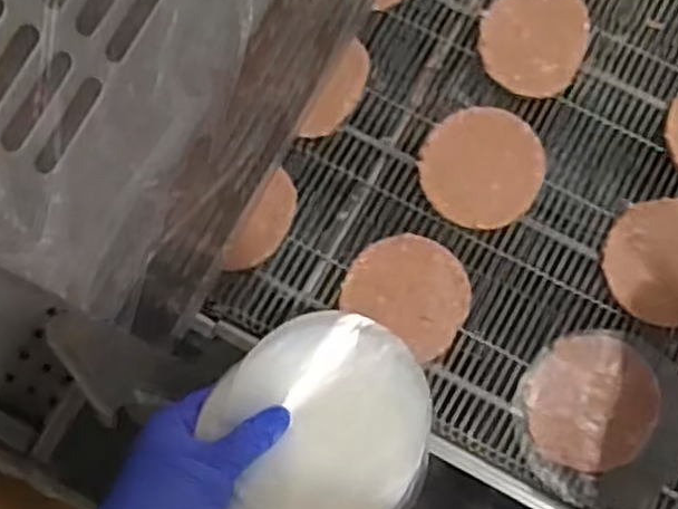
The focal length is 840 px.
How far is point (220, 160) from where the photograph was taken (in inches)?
18.81

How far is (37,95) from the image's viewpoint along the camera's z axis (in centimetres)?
37.4

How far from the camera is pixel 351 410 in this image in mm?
505

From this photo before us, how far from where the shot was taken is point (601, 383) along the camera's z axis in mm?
571

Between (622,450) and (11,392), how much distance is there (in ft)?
2.17

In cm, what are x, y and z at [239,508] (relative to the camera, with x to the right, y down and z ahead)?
(-5.8, 14.8, 48.6)

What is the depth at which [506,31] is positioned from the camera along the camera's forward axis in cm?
63.9

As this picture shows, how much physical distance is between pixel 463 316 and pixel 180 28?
288 millimetres

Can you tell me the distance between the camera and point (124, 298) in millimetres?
444

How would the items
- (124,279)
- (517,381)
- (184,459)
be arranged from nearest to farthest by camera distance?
(124,279) → (184,459) → (517,381)

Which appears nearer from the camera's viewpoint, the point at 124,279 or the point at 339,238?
the point at 124,279

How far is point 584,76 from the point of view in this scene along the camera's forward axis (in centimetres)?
64.5

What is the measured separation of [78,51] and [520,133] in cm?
34.9

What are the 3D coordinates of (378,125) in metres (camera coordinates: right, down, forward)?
(0.031, -0.097, 0.643)

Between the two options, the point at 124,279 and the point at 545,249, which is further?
the point at 545,249

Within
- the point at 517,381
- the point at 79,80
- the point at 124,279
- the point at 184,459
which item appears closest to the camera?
the point at 79,80

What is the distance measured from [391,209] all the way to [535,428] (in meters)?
0.19

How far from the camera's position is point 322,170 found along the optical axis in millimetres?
629

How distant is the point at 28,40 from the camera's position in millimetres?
366

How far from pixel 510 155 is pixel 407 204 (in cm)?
8.5

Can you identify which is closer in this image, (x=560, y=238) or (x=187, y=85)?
(x=187, y=85)

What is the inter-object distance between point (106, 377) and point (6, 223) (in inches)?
6.10

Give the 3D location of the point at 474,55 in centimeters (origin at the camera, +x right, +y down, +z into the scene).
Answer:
(10.6, -15.4, 65.7)
